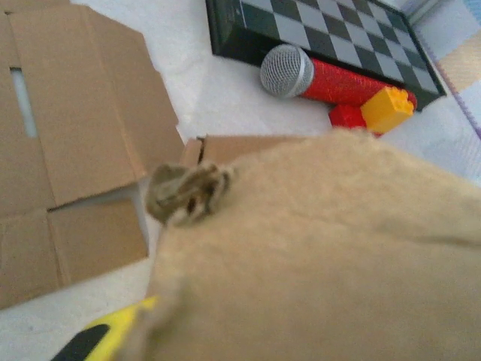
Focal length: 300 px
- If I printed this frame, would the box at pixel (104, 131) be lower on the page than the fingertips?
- No.
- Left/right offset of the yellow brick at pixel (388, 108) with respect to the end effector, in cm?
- Probably 16.4cm right.
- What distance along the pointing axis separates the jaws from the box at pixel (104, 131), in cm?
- Around 12.5cm forward.
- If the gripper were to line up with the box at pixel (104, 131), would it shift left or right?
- From what I can see, left.
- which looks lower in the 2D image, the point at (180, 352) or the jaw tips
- The point at (180, 352) is lower in the 2D image.
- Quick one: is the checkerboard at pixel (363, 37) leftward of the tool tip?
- no
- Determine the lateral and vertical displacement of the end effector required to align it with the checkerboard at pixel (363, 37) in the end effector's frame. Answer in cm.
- It's 17.0cm right and 7.4cm up.
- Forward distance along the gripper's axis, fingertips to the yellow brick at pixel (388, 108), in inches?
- The yellow brick at pixel (388, 108) is 9.8in ahead.
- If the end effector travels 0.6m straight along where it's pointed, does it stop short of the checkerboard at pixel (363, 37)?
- no
